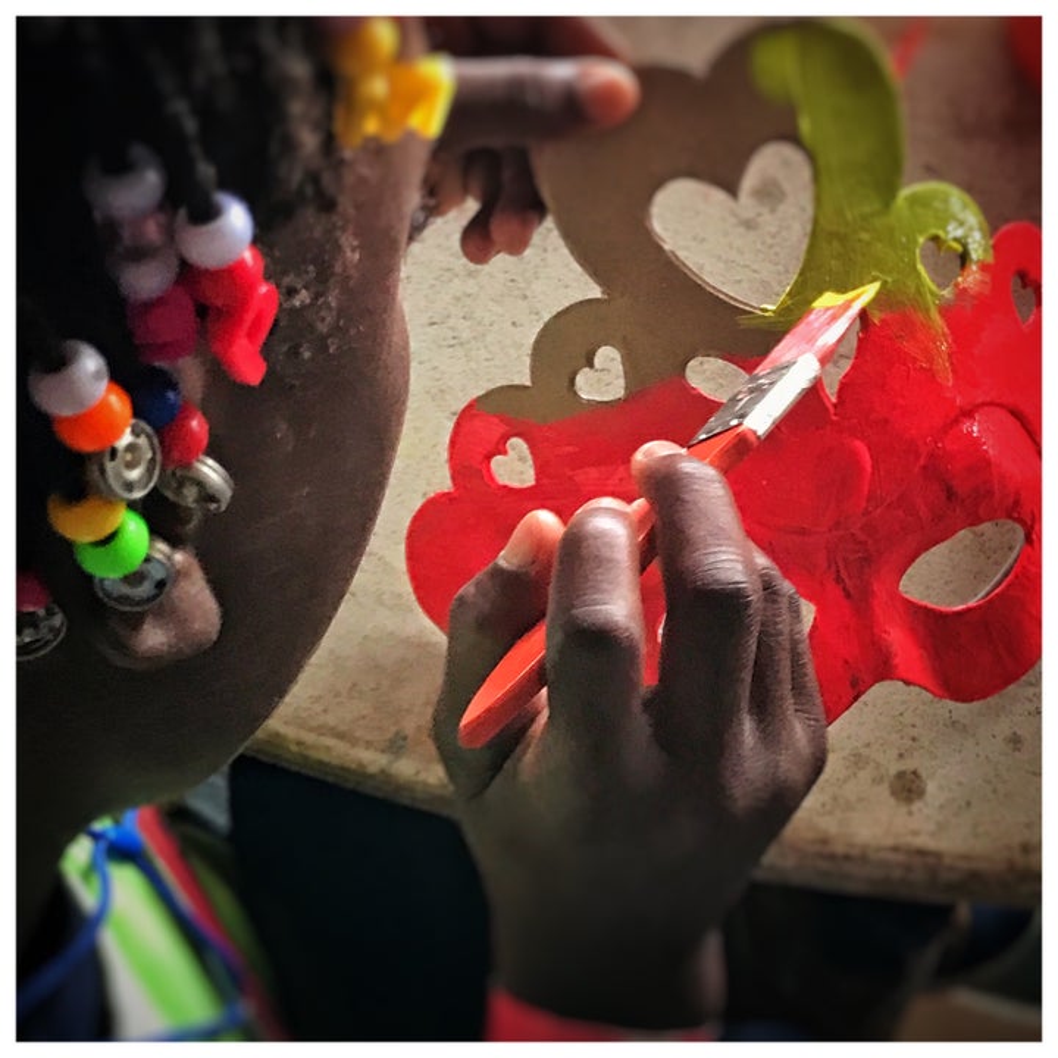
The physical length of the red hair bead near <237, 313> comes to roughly 0.02m.
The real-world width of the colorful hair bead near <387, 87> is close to 0.02m.
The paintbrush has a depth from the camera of 0.37m.
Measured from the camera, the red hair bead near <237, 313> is 0.35m away.
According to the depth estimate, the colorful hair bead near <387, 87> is 0.34m from the camera.
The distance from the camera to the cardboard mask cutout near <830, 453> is 0.40m.
